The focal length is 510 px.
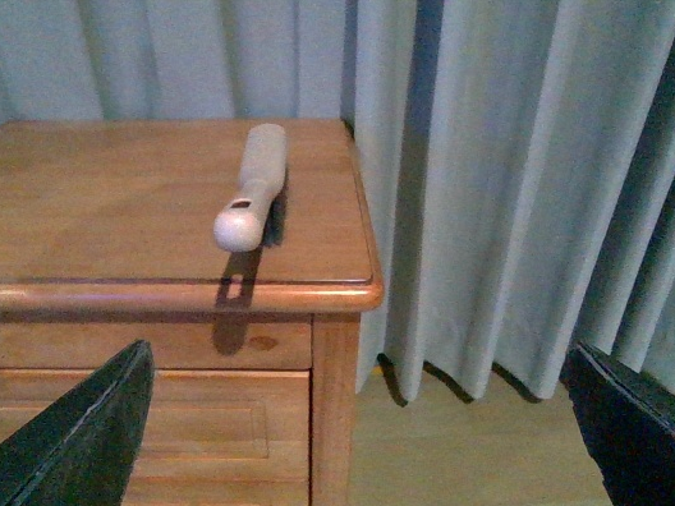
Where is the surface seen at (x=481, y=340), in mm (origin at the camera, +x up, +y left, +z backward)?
(-147, -241, -869)

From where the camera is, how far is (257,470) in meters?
0.494

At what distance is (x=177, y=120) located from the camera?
700 millimetres

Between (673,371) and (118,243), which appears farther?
(673,371)

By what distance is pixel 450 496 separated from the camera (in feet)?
2.623

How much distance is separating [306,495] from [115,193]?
36.0 centimetres

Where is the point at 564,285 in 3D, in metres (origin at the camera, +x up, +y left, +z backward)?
(-0.052, -0.360, -0.824)

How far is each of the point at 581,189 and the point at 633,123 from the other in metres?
0.118

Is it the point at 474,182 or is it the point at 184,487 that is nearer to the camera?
the point at 184,487

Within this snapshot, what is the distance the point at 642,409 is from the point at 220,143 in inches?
23.49

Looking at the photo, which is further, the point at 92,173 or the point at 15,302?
the point at 92,173

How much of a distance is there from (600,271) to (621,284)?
0.130 feet

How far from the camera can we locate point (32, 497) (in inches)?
2.50

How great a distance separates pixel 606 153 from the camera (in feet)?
2.331

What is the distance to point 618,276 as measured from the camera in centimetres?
81.4

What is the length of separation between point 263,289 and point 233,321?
45mm

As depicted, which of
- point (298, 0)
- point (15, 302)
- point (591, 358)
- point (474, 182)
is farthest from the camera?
point (474, 182)

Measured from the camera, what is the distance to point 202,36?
25.07 inches

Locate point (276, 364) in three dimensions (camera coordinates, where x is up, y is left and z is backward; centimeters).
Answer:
(-9.3, 5.1, -42.5)

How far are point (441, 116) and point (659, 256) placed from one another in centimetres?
43.1

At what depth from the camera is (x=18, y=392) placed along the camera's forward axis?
0.431 m

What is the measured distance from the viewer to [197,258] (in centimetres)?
39.8

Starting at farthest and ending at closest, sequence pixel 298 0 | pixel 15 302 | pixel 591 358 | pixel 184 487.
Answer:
pixel 298 0, pixel 184 487, pixel 15 302, pixel 591 358
